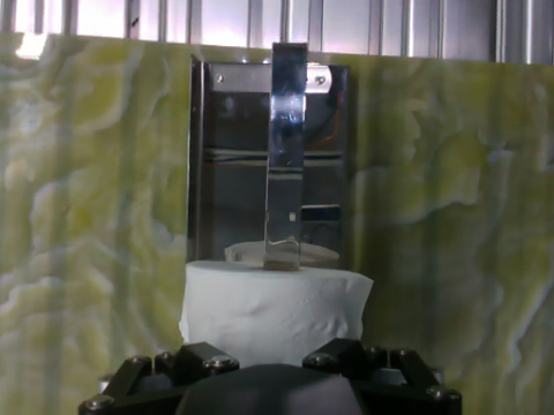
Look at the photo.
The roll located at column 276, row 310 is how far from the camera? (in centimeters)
Estimated at 20.4cm.
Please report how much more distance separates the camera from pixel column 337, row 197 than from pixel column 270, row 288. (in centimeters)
Around 12.6cm deeper.
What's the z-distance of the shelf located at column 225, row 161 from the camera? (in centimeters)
33.0cm from the camera.
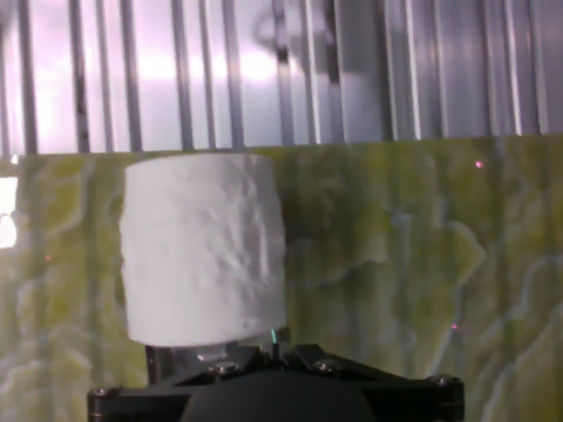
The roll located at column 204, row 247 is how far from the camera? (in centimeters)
Estimated at 30.1cm.
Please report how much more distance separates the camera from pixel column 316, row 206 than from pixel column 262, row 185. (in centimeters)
Around 10.1cm deeper.
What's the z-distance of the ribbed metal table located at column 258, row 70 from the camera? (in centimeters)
42.1cm from the camera.
